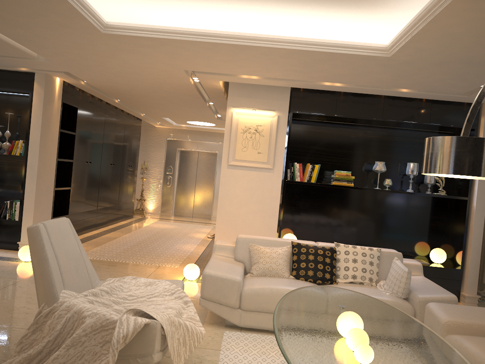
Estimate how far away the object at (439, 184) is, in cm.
570.8
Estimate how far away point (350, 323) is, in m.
2.216
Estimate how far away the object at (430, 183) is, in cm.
595.6
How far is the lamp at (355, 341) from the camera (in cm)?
211.4
